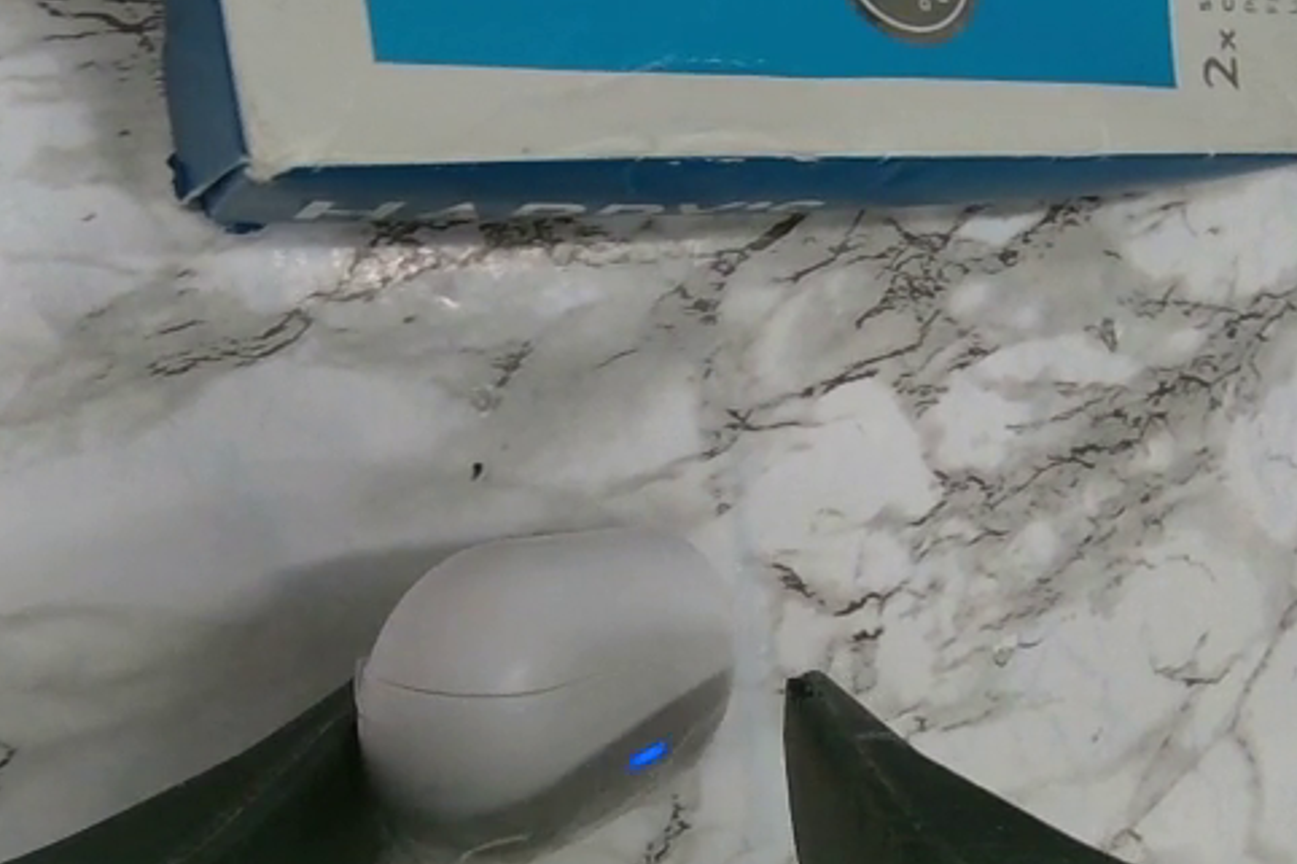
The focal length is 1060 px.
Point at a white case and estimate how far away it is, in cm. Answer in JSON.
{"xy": [544, 685], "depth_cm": 12.3}
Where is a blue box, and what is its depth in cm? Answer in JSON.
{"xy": [738, 41], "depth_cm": 13.3}
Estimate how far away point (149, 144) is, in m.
0.129
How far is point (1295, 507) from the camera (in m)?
0.258
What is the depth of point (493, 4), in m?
0.116
